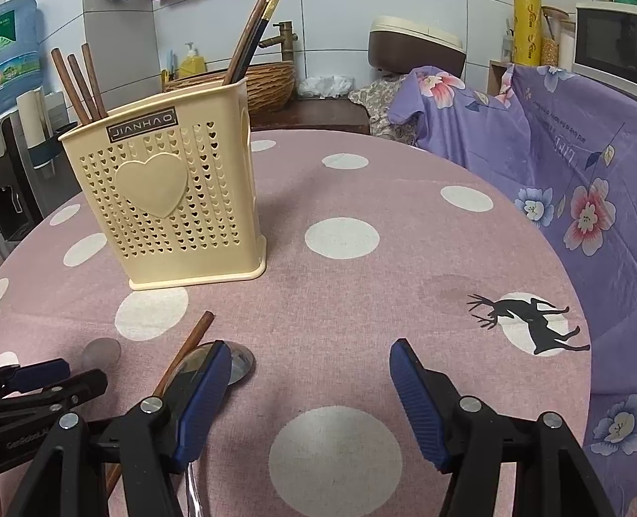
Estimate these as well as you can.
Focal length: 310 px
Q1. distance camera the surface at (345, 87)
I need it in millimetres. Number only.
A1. 909

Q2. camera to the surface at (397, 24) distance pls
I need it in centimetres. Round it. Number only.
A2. 66

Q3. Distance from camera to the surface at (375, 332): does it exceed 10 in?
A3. no

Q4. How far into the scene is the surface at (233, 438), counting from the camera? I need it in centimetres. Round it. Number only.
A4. 14

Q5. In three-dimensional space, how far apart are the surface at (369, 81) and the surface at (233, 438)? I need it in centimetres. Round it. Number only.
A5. 111

